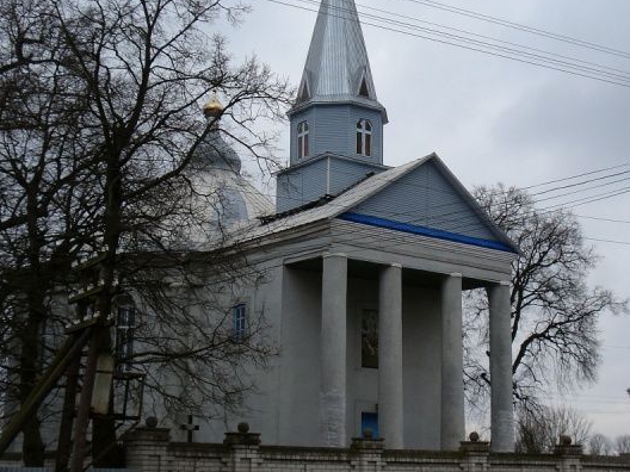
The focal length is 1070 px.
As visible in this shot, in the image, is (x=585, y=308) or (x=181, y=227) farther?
(x=585, y=308)

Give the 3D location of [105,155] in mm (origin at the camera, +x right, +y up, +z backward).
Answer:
(-3778, 1457, -19398)

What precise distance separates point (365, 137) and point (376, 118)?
84 centimetres

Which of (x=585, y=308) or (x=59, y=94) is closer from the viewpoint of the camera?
(x=59, y=94)

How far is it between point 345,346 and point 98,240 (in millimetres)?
11330

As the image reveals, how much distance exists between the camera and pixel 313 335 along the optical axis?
3182 centimetres

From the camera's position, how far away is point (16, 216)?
65.8 ft

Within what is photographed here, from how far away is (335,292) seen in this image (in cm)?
2883

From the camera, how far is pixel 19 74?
20.5 metres

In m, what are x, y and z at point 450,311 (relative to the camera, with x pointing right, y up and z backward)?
(3.95, -2.21, -31.08)

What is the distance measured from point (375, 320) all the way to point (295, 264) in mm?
3607

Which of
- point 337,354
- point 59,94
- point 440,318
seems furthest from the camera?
point 440,318

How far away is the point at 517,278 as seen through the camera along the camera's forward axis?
39601 millimetres

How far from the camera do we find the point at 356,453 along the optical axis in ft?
77.4

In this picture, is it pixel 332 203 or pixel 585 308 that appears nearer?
pixel 332 203

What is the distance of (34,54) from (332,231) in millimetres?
10667

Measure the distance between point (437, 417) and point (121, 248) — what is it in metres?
16.4

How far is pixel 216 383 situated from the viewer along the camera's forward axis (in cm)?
2212

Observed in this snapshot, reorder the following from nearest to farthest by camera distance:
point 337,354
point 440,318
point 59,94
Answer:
point 59,94 < point 337,354 < point 440,318

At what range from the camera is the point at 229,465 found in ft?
71.0

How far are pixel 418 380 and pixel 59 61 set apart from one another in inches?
720

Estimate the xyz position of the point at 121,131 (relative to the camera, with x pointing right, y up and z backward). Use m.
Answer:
(-3.49, 1.88, -19.33)

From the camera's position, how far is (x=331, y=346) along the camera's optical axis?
2883 centimetres
